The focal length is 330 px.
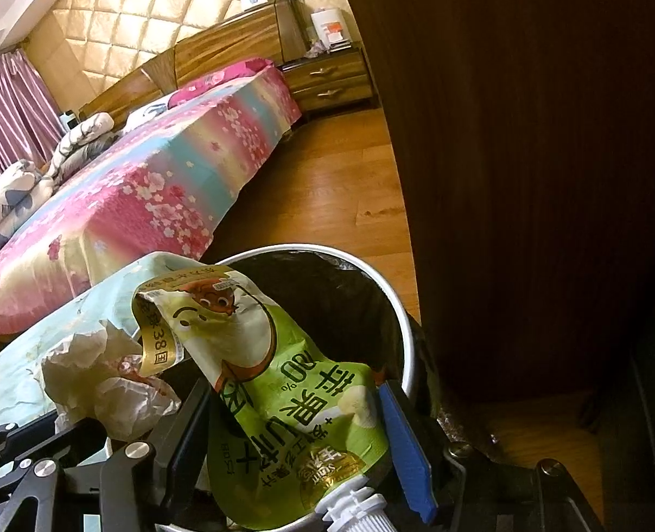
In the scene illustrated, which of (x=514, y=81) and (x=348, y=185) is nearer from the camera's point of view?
(x=514, y=81)

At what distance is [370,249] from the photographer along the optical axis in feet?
3.221

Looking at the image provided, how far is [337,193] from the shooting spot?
4.094ft

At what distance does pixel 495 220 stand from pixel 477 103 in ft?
0.359

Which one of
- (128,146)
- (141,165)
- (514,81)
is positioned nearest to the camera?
(514,81)

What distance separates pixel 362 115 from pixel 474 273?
1730mm

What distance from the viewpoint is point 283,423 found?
9.6 cm

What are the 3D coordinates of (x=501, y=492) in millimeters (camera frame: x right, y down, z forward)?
(45, 53, 60)

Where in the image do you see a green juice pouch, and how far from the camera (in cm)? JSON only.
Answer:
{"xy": [288, 392], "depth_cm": 10.2}

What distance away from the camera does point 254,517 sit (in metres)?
0.084

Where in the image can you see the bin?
(406, 354)

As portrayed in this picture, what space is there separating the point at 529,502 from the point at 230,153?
125.8 cm

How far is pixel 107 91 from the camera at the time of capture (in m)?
2.118

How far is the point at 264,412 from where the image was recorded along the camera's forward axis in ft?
0.321

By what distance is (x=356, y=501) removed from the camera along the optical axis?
7.8 cm

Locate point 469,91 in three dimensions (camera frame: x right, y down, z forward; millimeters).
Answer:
(116, -142, 227)

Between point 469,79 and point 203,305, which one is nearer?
point 203,305

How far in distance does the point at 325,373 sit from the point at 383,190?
1.145m

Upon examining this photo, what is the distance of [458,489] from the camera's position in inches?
2.36
